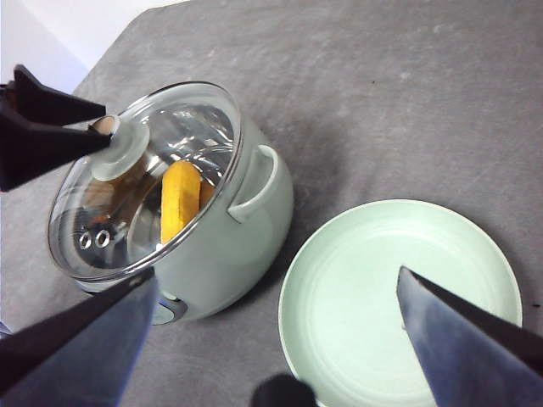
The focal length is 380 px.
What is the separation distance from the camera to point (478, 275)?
319 mm

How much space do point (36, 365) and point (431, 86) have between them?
0.483 meters

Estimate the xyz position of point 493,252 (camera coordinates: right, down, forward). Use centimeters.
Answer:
(17.3, 4.0, 30.9)

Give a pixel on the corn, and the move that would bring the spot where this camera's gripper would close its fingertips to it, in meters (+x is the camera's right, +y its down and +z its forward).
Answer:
[179, 201], offset (-0.109, -0.027, 0.288)

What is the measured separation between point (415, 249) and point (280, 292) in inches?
5.68

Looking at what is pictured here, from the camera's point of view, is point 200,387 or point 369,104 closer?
point 200,387

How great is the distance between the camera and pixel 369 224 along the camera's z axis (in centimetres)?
38.5

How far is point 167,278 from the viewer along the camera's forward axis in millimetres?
334

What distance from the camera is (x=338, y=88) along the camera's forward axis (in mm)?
535

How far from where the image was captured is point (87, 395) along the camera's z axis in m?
0.090

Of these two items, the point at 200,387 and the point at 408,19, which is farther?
the point at 408,19

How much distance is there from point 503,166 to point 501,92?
0.319ft

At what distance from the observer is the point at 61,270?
1.181ft

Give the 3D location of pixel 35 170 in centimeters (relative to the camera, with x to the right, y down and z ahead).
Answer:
(-19.4, -2.6, 30.7)

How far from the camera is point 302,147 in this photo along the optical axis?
0.505m

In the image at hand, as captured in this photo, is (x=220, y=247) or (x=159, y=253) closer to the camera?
(x=159, y=253)

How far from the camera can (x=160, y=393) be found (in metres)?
0.407

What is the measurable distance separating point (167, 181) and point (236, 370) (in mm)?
220
